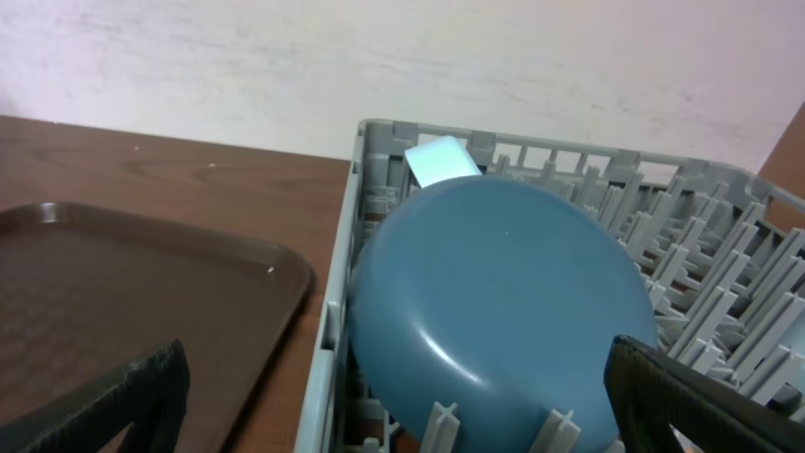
To line up with the blue plate at 505,313, the gripper must shift right.
The straight-line distance between the gripper tips and the white bowl at 439,160 is 263 millimetres.
Moving straight along its axis, the tool tip reaches the level of the blue plate at 505,313 after 99 millimetres.
Along the tool axis, the rack at 376,136 sits beyond the tool tip by 411 millimetres.
